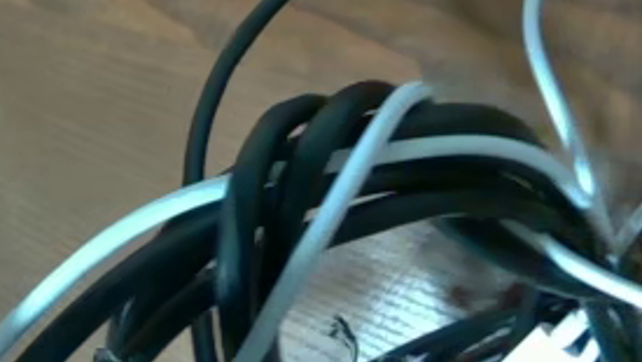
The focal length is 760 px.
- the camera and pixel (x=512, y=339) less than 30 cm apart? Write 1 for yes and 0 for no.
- 1
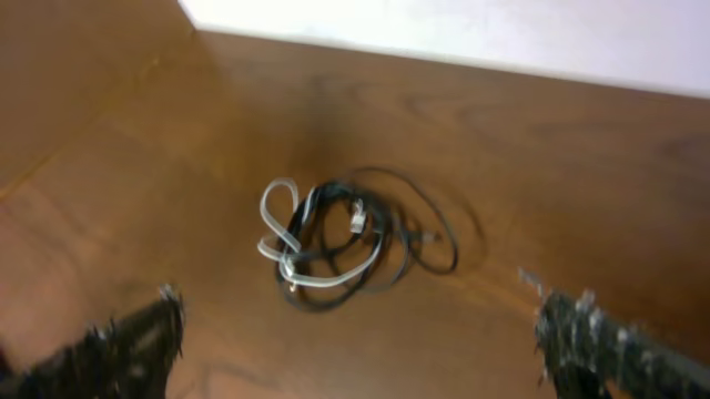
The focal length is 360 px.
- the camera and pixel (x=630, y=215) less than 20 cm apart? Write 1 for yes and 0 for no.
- 0
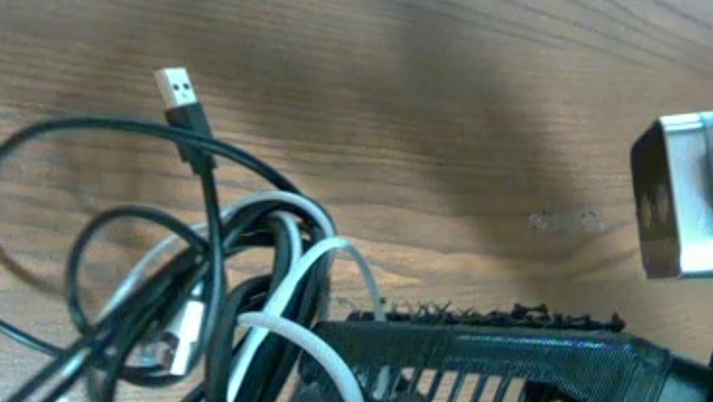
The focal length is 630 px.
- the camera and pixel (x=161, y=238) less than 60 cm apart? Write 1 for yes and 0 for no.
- 1
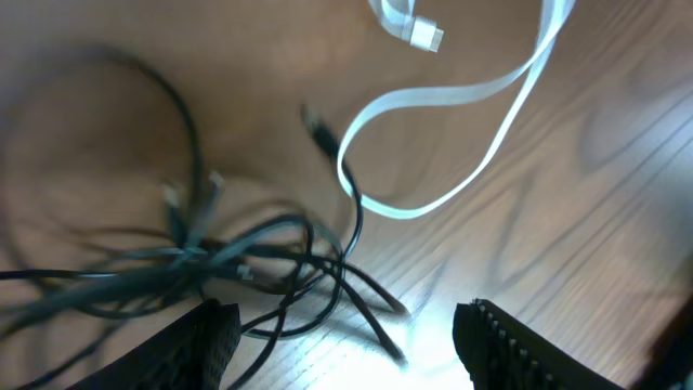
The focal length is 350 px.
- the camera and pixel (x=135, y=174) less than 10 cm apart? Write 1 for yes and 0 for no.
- 0
